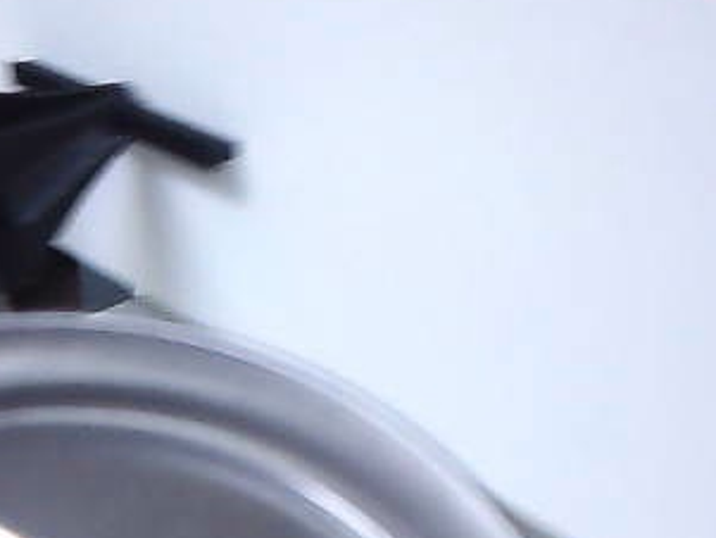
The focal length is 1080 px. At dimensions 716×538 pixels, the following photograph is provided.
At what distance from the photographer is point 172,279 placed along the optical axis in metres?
0.51

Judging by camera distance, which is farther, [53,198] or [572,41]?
[53,198]

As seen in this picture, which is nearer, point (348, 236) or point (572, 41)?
point (572, 41)

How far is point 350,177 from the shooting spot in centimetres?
38.7

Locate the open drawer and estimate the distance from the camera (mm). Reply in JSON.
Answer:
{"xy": [438, 191], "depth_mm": 357}

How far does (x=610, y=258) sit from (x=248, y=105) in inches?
6.20

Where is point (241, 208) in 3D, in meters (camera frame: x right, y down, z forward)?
(-0.048, -0.025, 0.445)

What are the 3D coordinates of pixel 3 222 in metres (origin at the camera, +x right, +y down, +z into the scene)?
(-0.141, -0.019, 0.422)

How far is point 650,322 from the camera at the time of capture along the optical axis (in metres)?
0.32

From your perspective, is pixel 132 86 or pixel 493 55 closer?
pixel 493 55

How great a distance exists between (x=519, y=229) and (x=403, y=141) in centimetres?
5.0

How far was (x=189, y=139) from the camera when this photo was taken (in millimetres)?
432

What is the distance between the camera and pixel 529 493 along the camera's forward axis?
39.5 centimetres

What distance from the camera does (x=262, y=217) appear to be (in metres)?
0.44

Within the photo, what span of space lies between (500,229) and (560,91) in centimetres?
5.2

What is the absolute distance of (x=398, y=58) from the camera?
1.139ft

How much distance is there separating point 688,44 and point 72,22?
0.29 meters

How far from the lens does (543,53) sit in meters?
0.31
